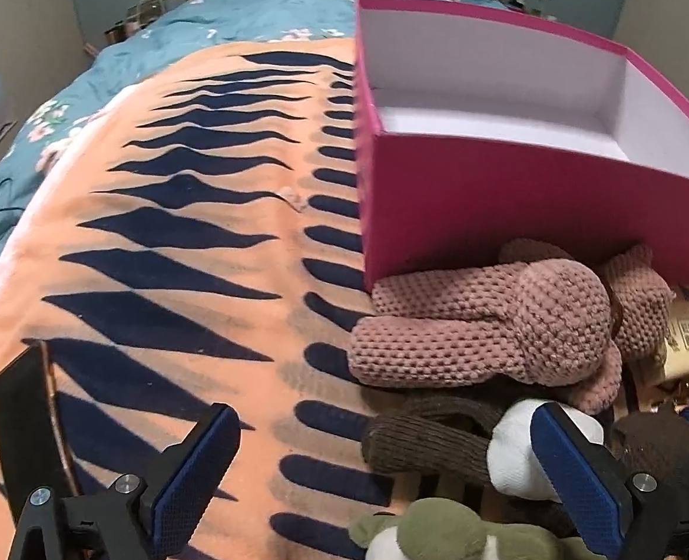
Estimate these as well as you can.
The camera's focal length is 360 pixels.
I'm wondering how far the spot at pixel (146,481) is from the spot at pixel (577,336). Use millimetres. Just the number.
140
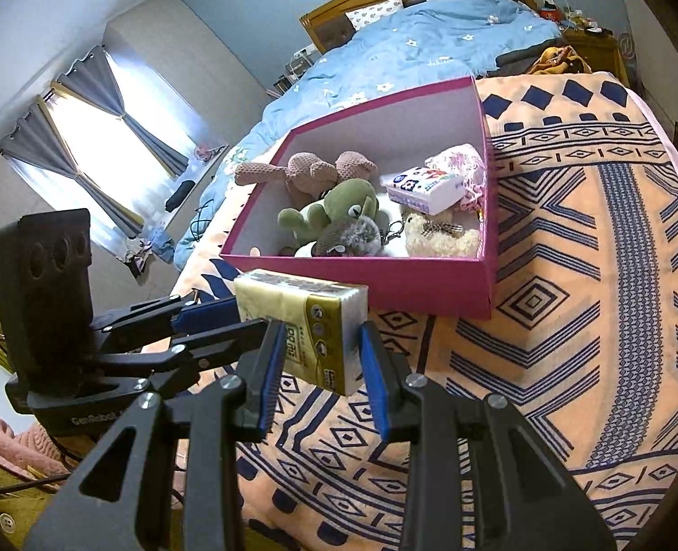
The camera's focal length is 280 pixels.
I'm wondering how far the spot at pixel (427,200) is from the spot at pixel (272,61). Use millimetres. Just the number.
2827
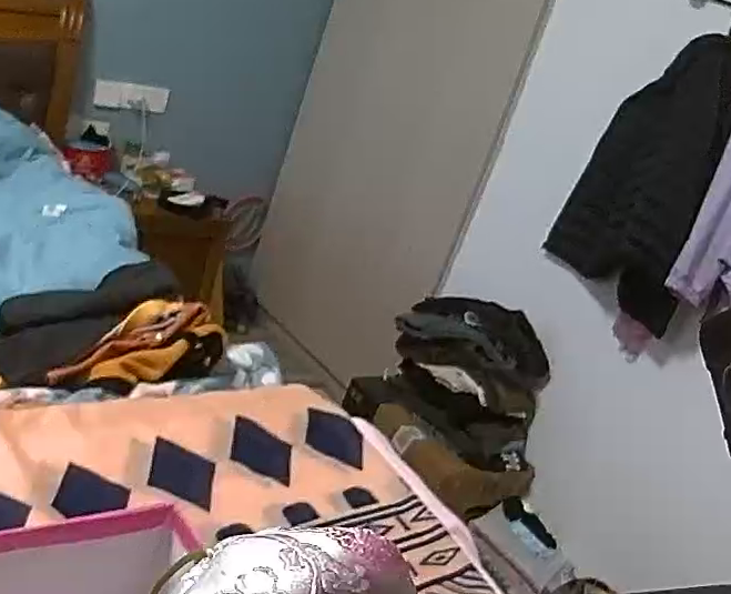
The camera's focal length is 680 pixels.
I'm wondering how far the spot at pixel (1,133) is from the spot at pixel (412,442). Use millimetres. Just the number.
1224
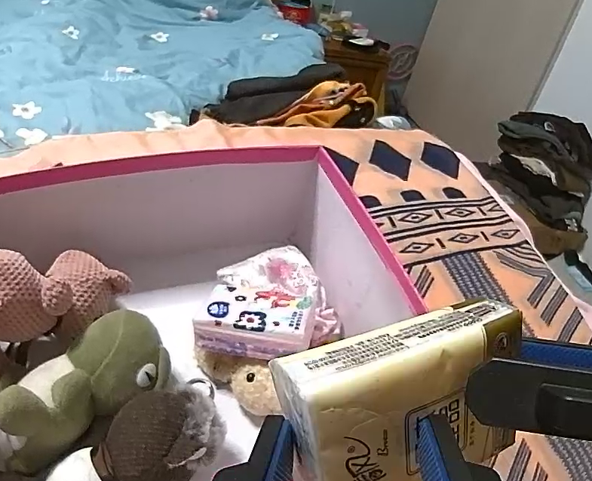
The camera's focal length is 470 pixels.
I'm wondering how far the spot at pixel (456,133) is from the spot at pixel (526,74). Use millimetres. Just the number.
510
